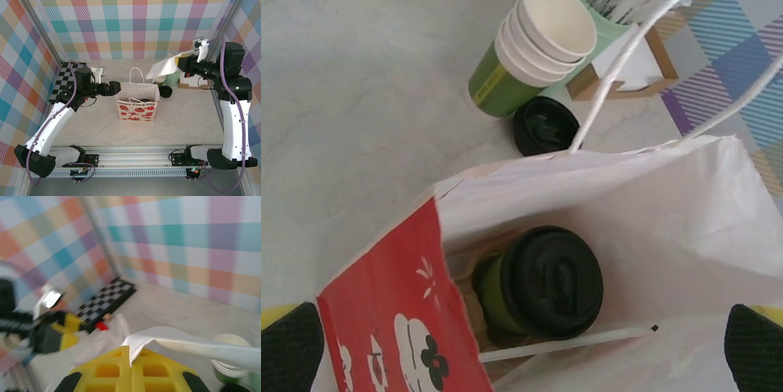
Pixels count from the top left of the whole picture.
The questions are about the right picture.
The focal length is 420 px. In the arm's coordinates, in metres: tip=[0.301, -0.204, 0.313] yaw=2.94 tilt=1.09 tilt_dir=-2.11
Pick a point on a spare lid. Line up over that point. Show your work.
Spare lid: at (545, 124)
Spot straight below the gripper: (312, 387)
Offset right in the image ≈ 0.202 m
Offset up in the image ≈ 0.300 m
Image right, in the arm's axes = (cos(yaw), sin(yaw)) = (cos(2.94), sin(2.94)) = (-0.980, 0.200)
Image up, in the arm's axes = (-sin(yaw), cos(yaw)) = (-0.200, -0.980)
Move = offset right × image right + offset up × image up = 0.202 × (-0.980, 0.200) + 0.300 × (-0.200, -0.980) = (-0.258, -0.254) m
Goal = tip + move = (0.301, -0.204) + (-0.258, -0.254) = (0.043, -0.458) m
Distance to move = √((-0.258)² + (-0.254)²) = 0.362 m
Lined up before the move (within 0.02 m)? 0.362 ≥ 0.02, so no
